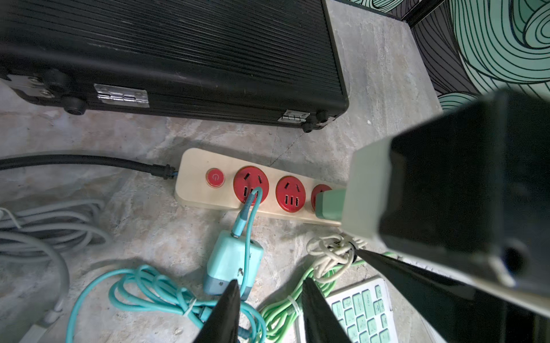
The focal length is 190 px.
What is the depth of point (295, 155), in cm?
25.8
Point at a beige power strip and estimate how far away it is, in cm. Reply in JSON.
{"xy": [195, 193], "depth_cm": 16.6}
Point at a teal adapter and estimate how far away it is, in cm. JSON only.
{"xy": [226, 268], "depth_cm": 16.2}
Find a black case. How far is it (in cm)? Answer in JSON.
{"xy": [220, 60], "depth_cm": 16.7}
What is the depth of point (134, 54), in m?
0.137
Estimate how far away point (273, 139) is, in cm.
24.8
